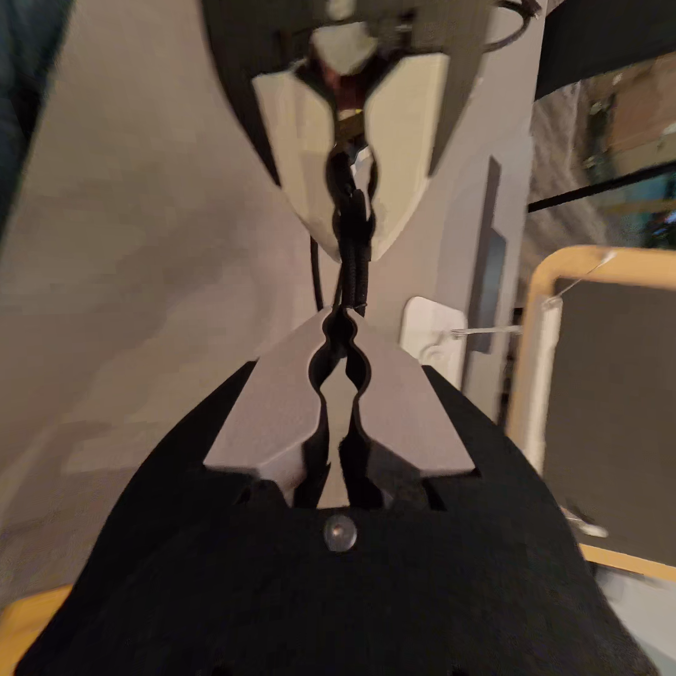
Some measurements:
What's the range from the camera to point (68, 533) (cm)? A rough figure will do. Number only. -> 22
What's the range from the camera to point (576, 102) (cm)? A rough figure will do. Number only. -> 272
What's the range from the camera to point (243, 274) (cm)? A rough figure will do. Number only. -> 29
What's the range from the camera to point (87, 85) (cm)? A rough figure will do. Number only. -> 21
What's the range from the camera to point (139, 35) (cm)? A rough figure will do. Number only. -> 23
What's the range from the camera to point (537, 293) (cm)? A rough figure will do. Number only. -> 33
